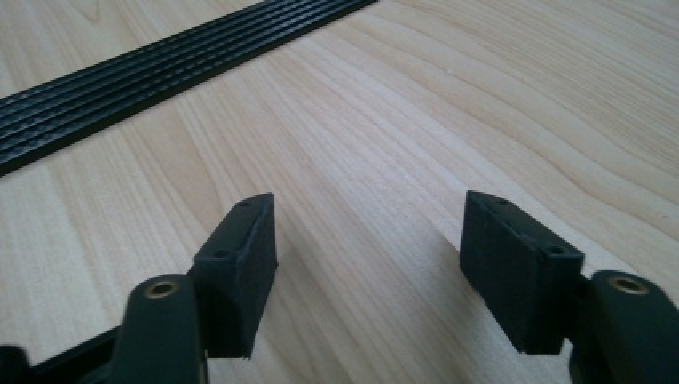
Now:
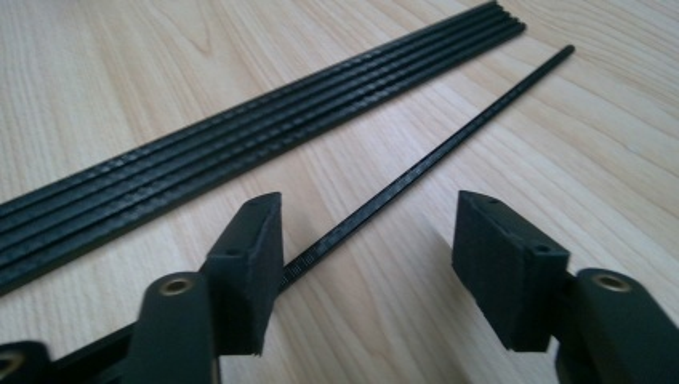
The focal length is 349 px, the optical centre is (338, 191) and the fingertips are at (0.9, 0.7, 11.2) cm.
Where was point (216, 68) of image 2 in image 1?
[103, 32]
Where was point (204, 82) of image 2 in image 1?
[89, 43]
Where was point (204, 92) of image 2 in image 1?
[89, 51]
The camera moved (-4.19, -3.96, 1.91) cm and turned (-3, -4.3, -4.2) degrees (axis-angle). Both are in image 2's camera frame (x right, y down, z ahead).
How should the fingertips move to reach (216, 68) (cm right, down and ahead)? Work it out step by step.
In image 1: (103, 32)
Lens distortion: small
Without the rotation = (103, 32) rotated by (3, 4.3, 4.2) degrees = (146, 1)
Disparity in x = 146 - 216 = -70 px
Pixels from centre = 146 - 338 = -192 px
Depth = (focal length * move right - pixels from centre * move ahead) / disparity = (349 * (-4.19) - (-192) * 1.91) / (-70) = (-1462.31 - (-366.72)) / (-70) = -1095.59 / (-70) = 15.7 cm
Right of the camera = (x - centre x) * depth / focal length = (216 - 338) * 15.7 / 349 = -5.5 cm
Down from the camera = (y - centre y) * depth / focal length = (68 - 191) * 15.7 / 349 = -5.5 cm
From the fingertips = (right, down, depth) - fingertips = (-5.5, -5.5, 15.7) - (0.9, 0.7, 11.2) = (-6.4, -6.2, 4.5) cm
Is that point where the fingertips would close? no
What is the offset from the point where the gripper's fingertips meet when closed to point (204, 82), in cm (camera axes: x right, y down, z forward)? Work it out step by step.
In image 1: (89, 43)
Lens distortion: small
Without the rotation = (89, 43) rotated by (3, 4.3, 4.2) degrees = (133, 12)
Disparity in x = 133 - 204 = -71 px
Pixels from centre = 133 - 338 = -205 px
Depth = (focal length * move right - pixels from centre * move ahead) / disparity = (349 * (-4.19) - (-205) * 1.91) / (-71) = (-1462.31 - (-391.55)) / (-71) = -1070.76 / (-71) = 15.1 cm
Right of the camera = (x - centre x) * depth / focal length = (204 - 338) * 15.1 / 349 = -5.8 cm
Down from the camera = (y - centre y) * depth / focal length = (82 - 191) * 15.1 / 349 = -4.7 cm
From the fingertips = (right, down, depth) - fingertips = (-5.8, -4.7, 15.1) - (0.9, 0.7, 11.2) = (-6.7, -5.4, 3.9) cm
Is that point where the fingertips would close? no
